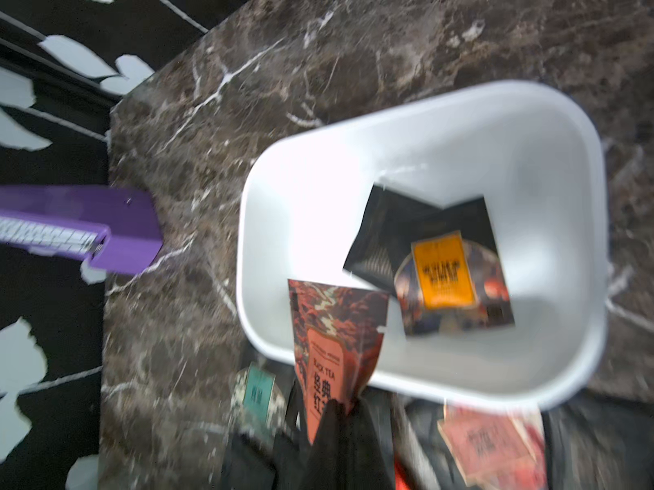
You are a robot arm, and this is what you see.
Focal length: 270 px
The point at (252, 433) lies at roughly 31 cm from the camera.
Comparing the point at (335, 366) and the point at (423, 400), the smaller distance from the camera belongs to the point at (335, 366).
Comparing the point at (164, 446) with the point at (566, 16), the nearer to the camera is the point at (566, 16).
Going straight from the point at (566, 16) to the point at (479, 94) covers 11 cm.
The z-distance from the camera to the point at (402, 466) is 22 cm.
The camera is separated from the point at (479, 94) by 15 cm.
